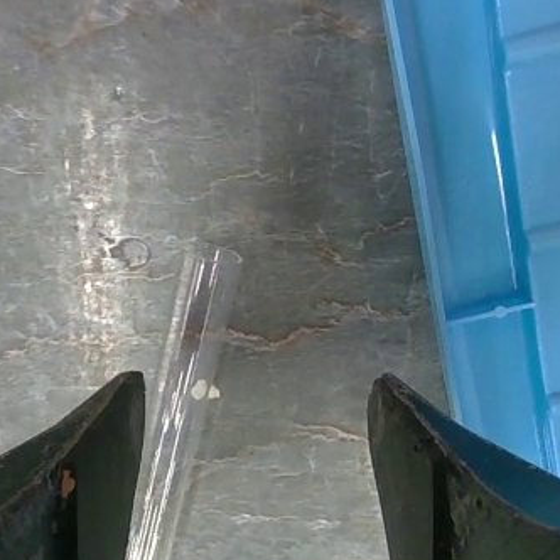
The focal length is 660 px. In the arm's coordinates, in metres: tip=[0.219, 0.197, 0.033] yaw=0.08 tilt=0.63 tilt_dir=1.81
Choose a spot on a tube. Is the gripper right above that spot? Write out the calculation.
Tube: pixel (211, 272)
Going straight down, the gripper lands at: (264, 356)
Offset right in the image: about -0.013 m
Offset up in the image: about 0.022 m
Image right, in the arm's axes = (cos(yaw), sin(yaw)) = (cos(0.08), sin(0.08)) = (0.997, 0.080)
Image up, in the arm's axes = (-sin(yaw), cos(yaw)) = (-0.080, 0.997)
Move = offset right * image right + offset up * image up = -0.013 * (0.997, 0.080) + 0.022 * (-0.080, 0.997) = (-0.015, 0.021) m
Target = tip + move = (0.219, 0.197) + (-0.015, 0.021) = (0.204, 0.218) m
Distance to move = sqrt((-0.015)^2 + 0.021^2) = 0.026 m
Lined up (within 0.02 m)? 0.026 >= 0.02, so no
